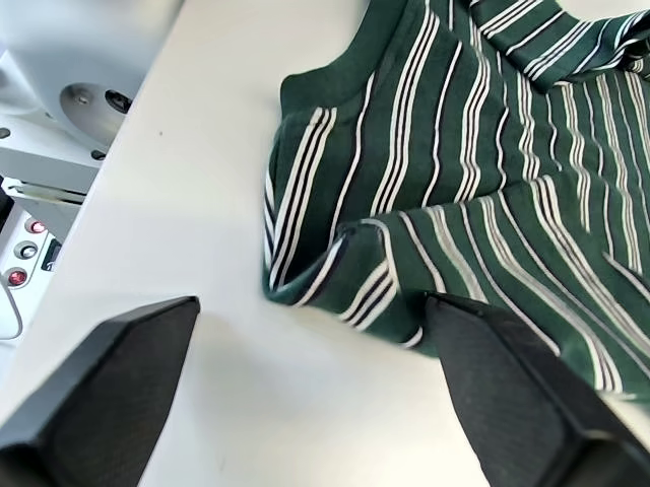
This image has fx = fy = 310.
### Camera-wise, the point at [603, 370] or the point at [502, 347], which is closer?
The point at [502, 347].

### Say whether the point at [10, 46] sits closer to the lens than the point at [308, 171] does.
No.

### What's the distance from my viewpoint to the point at [33, 27]?
Approx. 13.9 centimeters.

### What's the range from the camera to the point at [391, 311]?
Approx. 10.6 centimeters.

### What's the 3D distance the point at [308, 171] to the point at [603, 370]?
Approx. 14.9 centimeters.

### From the camera, how far is the point at [335, 283]?
Approx. 10.1 centimeters.

### Work out how far the point at [391, 311] is from the point at [502, 347].
Approx. 4.4 centimeters.

